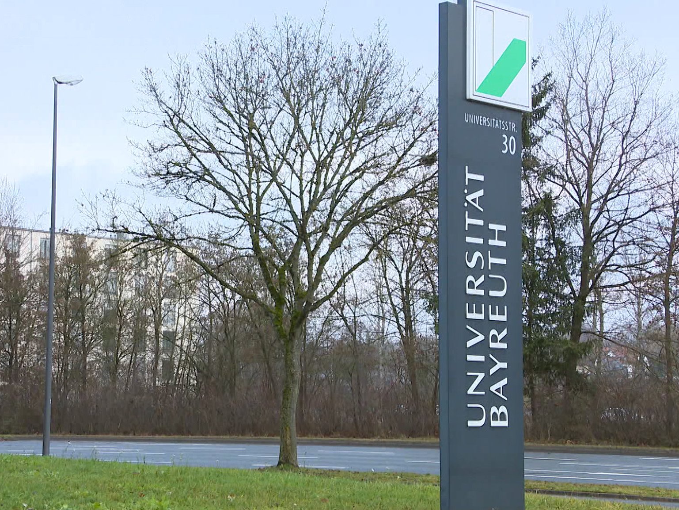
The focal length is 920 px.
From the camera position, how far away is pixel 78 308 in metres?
46.0

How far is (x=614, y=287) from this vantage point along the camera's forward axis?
34760 millimetres

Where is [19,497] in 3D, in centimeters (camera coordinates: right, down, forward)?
(-322, 243, 917)

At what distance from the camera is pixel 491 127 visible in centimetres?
945

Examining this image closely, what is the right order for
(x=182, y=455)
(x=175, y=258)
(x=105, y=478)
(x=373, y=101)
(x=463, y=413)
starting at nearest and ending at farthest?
(x=463, y=413), (x=105, y=478), (x=373, y=101), (x=182, y=455), (x=175, y=258)

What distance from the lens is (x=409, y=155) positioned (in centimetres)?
2058

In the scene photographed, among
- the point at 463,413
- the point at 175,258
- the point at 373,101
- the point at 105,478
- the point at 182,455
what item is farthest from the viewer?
the point at 175,258

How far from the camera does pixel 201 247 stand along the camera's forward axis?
29.7 meters

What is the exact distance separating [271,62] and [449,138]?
12.0 metres

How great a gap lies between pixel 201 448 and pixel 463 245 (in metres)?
23.7

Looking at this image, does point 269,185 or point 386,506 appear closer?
point 386,506

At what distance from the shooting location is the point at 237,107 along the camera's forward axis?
67.1 ft

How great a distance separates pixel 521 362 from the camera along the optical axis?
948cm

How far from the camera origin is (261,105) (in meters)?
20.5

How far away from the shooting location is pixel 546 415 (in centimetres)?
3504

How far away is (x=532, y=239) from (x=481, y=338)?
2871cm

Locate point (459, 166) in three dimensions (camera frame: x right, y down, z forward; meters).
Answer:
(1.19, -0.87, 9.20)

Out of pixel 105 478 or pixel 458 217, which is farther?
pixel 105 478

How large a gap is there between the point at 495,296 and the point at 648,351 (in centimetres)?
2781

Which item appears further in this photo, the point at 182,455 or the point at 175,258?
the point at 175,258

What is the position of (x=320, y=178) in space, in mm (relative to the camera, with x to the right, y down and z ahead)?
(-438, -1720, 20746)

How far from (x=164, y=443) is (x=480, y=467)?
2831 centimetres

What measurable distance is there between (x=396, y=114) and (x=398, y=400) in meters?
20.9
